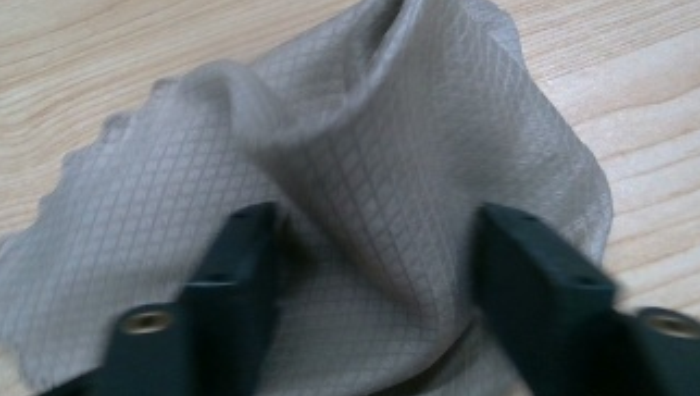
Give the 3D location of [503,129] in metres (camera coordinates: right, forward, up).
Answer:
(0.033, 0.105, 0.015)

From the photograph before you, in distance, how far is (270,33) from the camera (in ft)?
0.502

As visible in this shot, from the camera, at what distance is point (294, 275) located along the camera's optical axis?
9.8 centimetres

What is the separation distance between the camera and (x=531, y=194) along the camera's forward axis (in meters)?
0.106

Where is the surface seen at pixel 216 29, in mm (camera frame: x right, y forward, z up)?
(-44, 153, 55)

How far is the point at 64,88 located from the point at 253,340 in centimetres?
11.5

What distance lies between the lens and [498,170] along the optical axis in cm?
10.4

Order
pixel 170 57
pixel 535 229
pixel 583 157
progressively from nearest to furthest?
1. pixel 535 229
2. pixel 583 157
3. pixel 170 57

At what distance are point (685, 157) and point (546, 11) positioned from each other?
63mm

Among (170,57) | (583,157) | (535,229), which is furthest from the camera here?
(170,57)

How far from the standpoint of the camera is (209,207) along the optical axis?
9.9 centimetres

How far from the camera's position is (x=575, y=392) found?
0.070m

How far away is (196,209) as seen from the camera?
0.098 metres

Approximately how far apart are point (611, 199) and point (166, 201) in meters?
0.108

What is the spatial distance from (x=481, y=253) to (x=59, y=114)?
12.6cm

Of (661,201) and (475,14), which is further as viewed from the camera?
(475,14)

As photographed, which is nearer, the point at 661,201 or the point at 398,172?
the point at 398,172

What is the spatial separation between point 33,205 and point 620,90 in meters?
0.171

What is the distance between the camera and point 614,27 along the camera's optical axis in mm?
156

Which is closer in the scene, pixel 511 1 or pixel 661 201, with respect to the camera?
pixel 661 201

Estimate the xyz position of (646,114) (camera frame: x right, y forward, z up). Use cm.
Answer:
(8.6, 14.1, 2.4)

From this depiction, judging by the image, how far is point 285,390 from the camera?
88 millimetres
